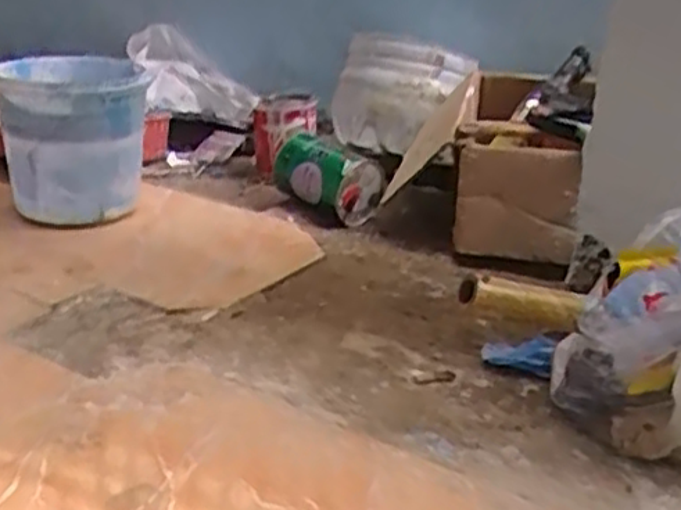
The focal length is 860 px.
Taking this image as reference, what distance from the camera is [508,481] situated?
27.58 inches

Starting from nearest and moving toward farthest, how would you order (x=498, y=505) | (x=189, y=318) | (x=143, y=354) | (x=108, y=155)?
(x=498, y=505) < (x=143, y=354) < (x=189, y=318) < (x=108, y=155)

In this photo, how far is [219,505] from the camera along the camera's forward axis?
0.64m

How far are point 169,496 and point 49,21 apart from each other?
56.63 inches

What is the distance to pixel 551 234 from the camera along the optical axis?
111.3cm

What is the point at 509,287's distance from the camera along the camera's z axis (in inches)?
29.26

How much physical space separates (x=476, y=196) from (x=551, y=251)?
12.1 cm

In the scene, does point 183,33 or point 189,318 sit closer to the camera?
point 189,318

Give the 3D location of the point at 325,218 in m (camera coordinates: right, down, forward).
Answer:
(-0.022, -0.052, 1.226)

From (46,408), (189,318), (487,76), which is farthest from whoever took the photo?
(487,76)

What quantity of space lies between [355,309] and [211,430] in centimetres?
28.4

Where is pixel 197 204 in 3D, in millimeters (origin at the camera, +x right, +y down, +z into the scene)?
(-209, -74, 1255)

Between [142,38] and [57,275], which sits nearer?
[57,275]

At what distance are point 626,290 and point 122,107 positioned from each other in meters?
0.68

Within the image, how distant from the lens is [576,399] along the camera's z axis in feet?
2.51

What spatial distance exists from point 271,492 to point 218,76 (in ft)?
4.01

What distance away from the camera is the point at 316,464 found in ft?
2.31

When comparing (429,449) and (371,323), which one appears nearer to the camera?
(429,449)

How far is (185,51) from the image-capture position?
1.79m

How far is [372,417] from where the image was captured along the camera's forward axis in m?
0.77

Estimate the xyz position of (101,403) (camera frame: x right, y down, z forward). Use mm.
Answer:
(-210, 132, 754)

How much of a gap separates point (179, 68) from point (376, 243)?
0.81 m

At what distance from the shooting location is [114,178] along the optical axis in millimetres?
1171
